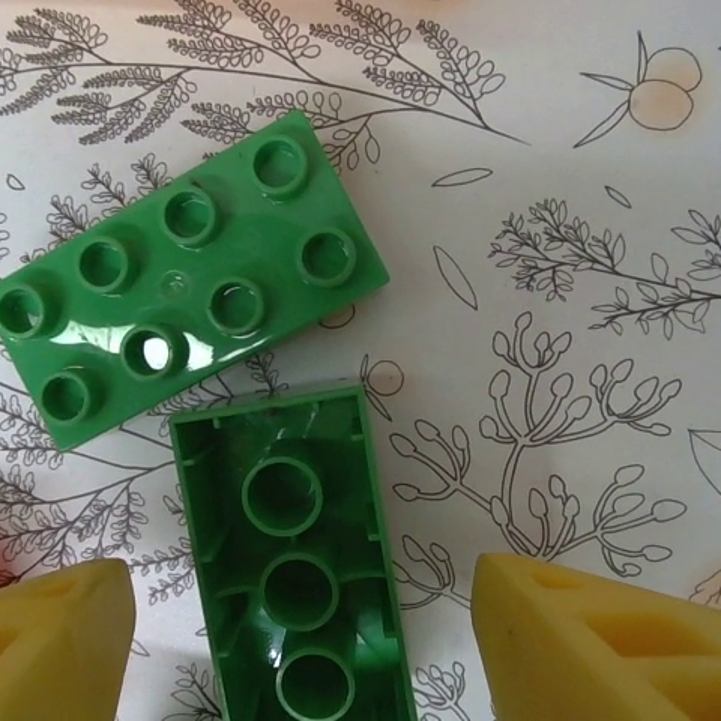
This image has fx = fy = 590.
If you counted objects on each side of the photo's vertical midline, which side's count, right or left, would leave out the studs-up green brick @ <188, 278>?
Options: left | right
=> right
In an unaltered print of this photo, which half, left or right, should you tell a friend to check for the studs-up green brick @ <188, 278>?
Options: left | right
=> left
